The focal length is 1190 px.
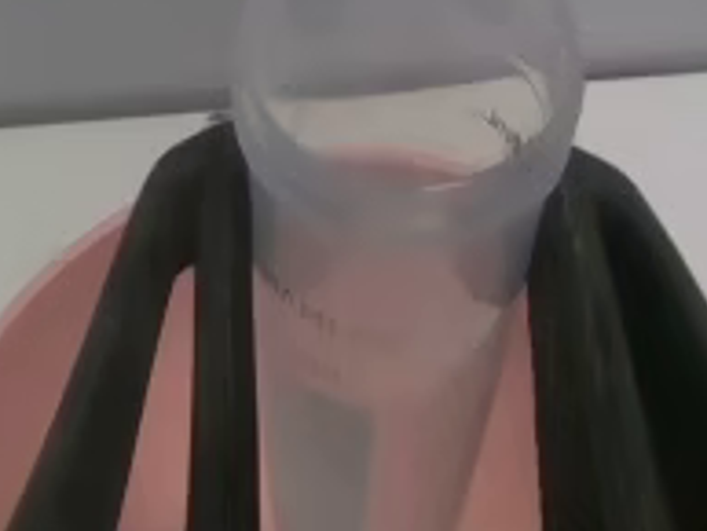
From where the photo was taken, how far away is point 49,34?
0.303 m

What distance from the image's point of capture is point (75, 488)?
0.086m

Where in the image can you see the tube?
[386, 349]

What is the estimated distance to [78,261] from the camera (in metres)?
0.232

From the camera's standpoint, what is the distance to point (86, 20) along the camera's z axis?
29.8 cm

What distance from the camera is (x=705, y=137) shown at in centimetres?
32.1

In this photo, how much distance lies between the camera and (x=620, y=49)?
0.322 meters
